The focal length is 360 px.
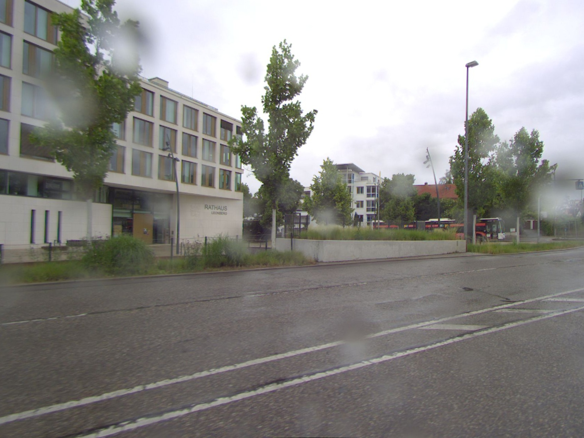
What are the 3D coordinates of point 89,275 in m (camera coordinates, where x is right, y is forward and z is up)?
(-5.08, 9.42, -1.38)

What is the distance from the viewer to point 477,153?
64.1 ft

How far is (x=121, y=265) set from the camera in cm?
1006

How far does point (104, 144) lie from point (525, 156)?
2426 centimetres

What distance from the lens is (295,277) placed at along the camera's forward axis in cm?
929

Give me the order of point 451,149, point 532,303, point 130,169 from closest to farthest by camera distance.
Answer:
point 532,303 < point 451,149 < point 130,169

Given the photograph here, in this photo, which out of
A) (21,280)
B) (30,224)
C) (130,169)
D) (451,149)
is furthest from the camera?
(130,169)

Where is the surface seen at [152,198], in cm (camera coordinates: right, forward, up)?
(-1696, 4502, 242)

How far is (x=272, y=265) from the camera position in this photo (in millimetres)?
11440

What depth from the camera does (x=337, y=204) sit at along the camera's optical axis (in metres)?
28.1

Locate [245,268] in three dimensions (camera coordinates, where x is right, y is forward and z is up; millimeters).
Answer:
(-1380, 10952, -1444)

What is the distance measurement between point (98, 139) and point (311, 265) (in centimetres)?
712

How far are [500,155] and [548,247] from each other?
7.09 metres

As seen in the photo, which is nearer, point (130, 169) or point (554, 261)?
point (554, 261)

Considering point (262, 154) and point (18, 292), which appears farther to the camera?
point (262, 154)

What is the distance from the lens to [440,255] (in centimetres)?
1560

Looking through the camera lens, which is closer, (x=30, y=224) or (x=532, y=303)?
(x=532, y=303)

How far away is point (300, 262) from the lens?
12140 mm

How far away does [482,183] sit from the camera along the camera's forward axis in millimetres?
19699

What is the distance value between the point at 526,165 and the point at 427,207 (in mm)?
39135

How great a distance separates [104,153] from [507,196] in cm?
2468

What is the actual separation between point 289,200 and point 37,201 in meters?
43.9

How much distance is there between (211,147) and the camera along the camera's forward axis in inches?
1936
